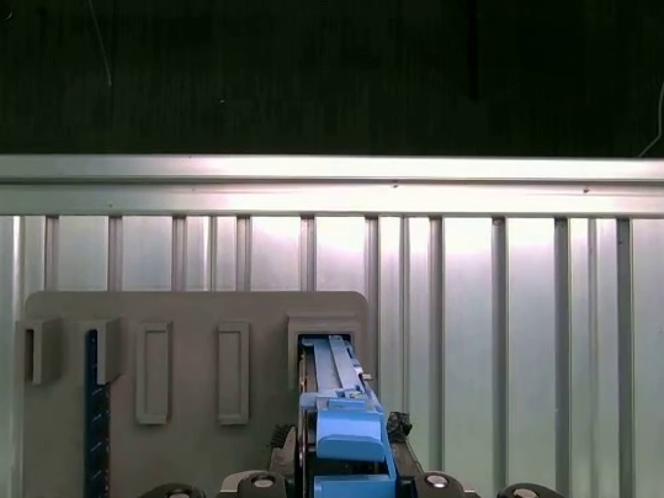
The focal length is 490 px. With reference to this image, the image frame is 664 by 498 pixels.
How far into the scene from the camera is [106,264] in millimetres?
293

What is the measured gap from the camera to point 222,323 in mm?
283

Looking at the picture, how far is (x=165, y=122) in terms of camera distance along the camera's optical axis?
1.099 meters

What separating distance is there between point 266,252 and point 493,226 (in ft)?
0.469

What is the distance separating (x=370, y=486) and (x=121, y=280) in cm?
23.0

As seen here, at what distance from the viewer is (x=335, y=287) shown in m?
0.301

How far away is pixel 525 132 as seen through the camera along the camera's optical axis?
1144 mm

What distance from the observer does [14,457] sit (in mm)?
288

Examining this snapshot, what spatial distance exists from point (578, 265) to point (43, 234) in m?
0.334

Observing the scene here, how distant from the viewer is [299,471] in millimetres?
128

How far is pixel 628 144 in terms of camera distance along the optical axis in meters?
1.161

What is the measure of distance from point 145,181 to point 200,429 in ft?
0.503

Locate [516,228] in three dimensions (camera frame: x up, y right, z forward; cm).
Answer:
(1.3, 11.5, 30.9)

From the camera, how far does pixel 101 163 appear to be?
0.959 ft

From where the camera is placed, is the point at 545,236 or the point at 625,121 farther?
the point at 625,121

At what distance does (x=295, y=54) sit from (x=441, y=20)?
1.155ft

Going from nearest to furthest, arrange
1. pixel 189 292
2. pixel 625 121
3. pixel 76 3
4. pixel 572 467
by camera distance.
pixel 189 292, pixel 572 467, pixel 76 3, pixel 625 121

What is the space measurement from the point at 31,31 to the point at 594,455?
1318 mm

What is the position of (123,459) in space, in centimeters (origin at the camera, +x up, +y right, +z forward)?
(-12.5, -12.4, 28.5)

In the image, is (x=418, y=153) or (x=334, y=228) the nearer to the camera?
(x=334, y=228)

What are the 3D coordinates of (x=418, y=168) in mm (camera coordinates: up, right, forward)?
(50, 53, 305)

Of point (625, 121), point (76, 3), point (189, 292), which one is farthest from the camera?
point (625, 121)

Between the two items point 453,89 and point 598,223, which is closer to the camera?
point 598,223
